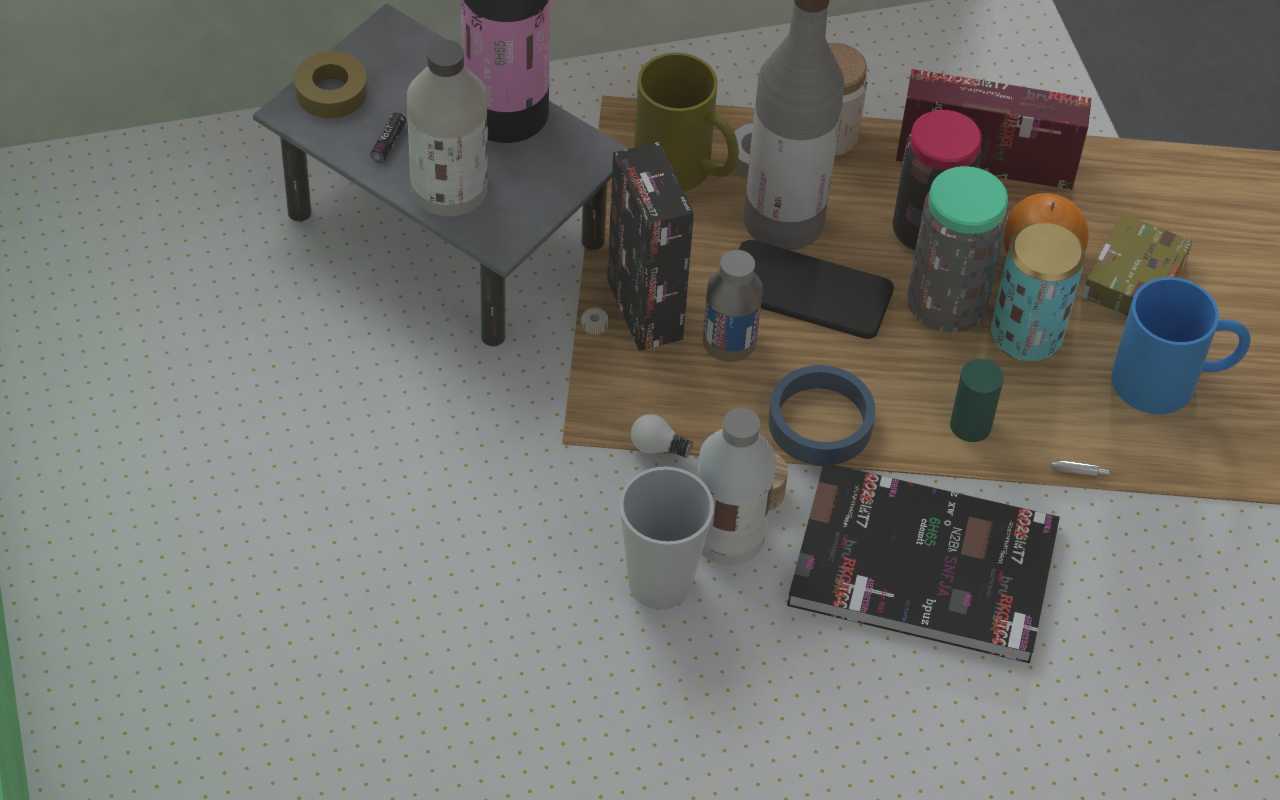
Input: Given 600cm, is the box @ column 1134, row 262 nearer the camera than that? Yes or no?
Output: yes
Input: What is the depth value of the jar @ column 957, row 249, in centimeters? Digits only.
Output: 233
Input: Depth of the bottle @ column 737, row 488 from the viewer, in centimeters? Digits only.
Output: 218
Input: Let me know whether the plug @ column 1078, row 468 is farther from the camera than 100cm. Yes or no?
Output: yes
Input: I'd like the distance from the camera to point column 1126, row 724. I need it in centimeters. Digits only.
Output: 219
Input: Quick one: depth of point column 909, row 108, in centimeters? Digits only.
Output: 249
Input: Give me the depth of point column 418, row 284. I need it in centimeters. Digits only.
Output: 244
